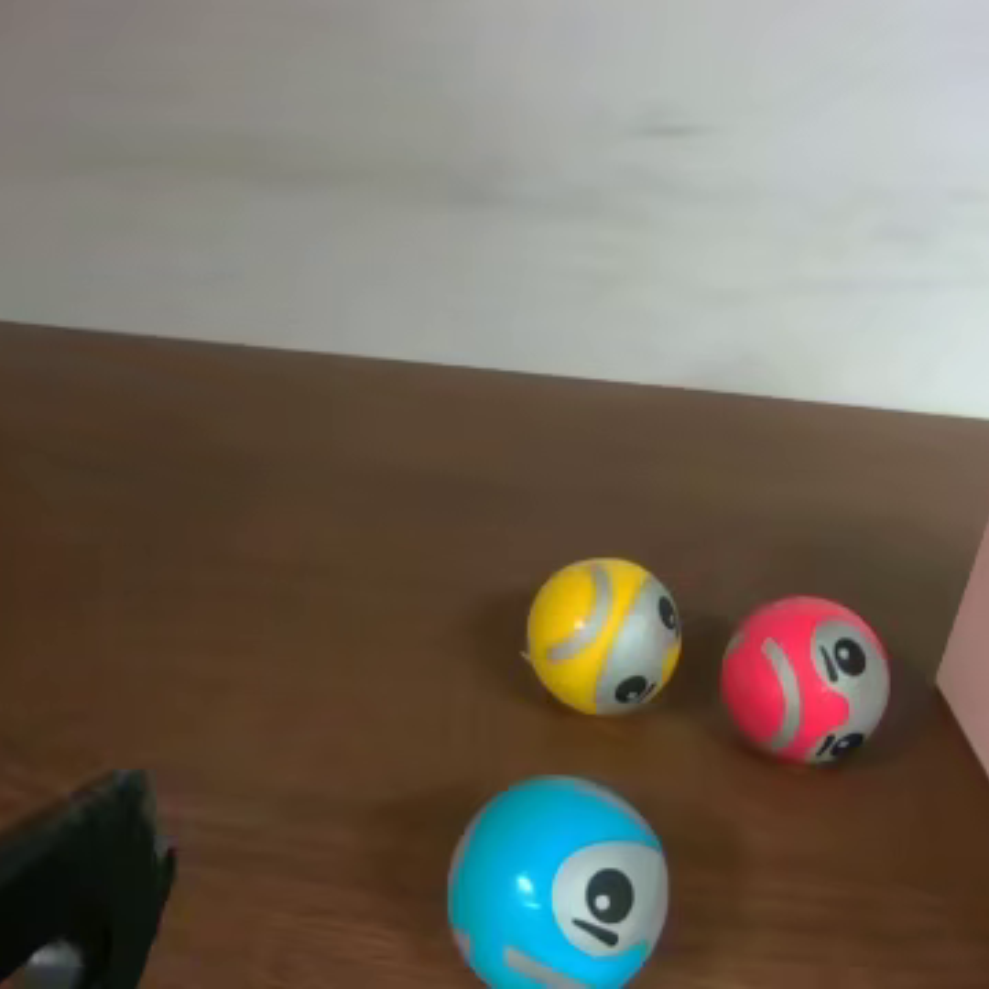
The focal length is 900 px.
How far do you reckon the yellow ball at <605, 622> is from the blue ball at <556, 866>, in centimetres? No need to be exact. 11 cm
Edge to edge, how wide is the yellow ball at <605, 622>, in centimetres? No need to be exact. 6 cm
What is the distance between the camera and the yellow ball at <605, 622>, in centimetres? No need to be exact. 32 cm
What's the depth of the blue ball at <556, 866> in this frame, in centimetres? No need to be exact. 22 cm
